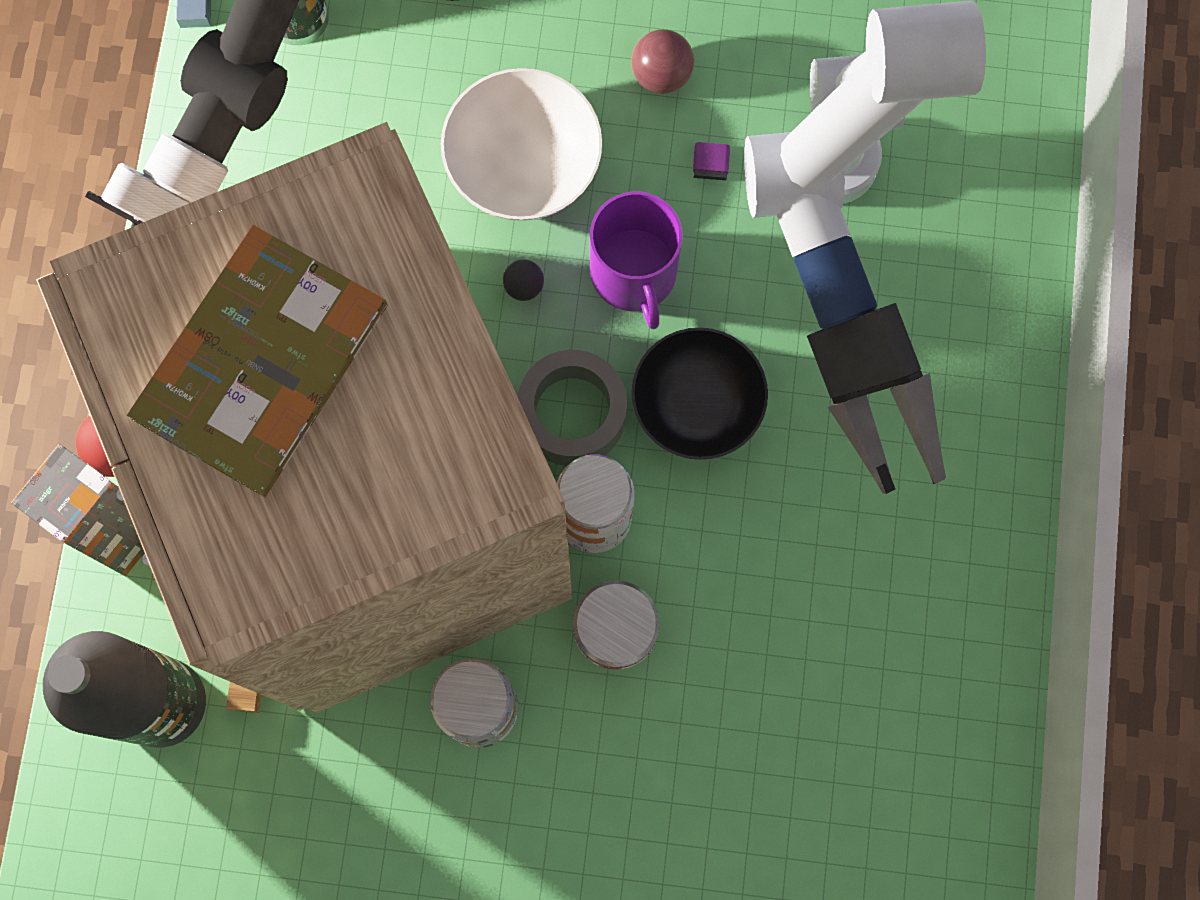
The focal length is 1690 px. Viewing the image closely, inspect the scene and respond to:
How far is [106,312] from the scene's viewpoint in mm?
1267

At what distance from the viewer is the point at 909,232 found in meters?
1.78

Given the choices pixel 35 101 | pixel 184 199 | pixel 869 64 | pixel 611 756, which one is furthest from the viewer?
pixel 35 101

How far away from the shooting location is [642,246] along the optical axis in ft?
5.82

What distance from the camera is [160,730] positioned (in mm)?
1558

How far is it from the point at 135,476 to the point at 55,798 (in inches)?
21.87

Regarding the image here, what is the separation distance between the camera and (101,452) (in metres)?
1.67

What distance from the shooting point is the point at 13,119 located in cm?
252.4

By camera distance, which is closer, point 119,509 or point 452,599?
point 452,599

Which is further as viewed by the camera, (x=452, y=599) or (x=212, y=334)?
(x=452, y=599)

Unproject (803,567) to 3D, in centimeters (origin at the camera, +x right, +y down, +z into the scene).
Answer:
(20.5, 11.8, 170.5)

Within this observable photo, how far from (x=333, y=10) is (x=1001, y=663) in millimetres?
986

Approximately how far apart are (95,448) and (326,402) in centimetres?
50.9

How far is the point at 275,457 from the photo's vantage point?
1229mm

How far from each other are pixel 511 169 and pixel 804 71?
33.4 centimetres

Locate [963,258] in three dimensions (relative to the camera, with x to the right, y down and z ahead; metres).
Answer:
(0.382, -0.201, 1.778)

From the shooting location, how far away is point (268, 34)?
4.822ft
